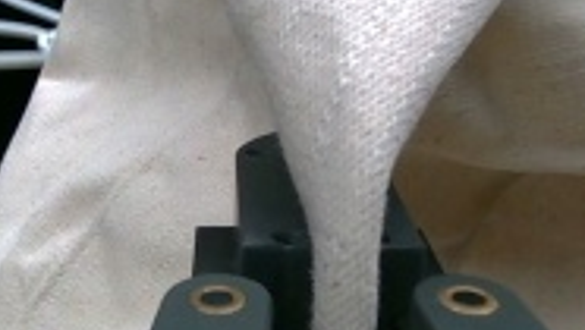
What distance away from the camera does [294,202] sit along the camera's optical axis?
9.1cm

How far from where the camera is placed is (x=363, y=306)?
8.0 cm

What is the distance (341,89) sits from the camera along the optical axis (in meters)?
0.081

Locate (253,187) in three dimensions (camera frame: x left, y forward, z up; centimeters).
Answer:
(0.6, 9.5, -0.3)

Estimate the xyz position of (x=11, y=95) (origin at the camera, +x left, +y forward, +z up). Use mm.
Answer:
(626, 1471, 153)

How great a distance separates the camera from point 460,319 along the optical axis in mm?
70

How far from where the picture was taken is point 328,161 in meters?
0.082

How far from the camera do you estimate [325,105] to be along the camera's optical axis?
0.082m

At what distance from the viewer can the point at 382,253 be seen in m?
0.082

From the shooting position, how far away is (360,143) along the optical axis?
8.0 centimetres

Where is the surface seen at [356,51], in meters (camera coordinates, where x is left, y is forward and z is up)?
(-0.007, 0.081, 0.013)

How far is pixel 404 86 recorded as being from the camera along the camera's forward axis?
8.1 centimetres
